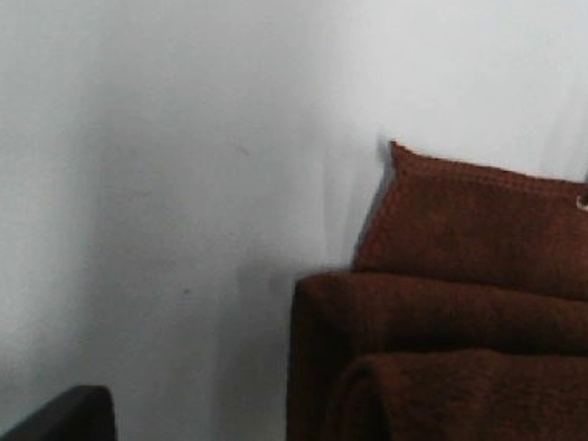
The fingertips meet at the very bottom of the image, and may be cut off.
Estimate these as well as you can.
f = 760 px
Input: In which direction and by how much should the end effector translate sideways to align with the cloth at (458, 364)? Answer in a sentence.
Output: That's 0.018 meters to the right.
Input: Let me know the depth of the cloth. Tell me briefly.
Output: Estimated at 0.139 meters.
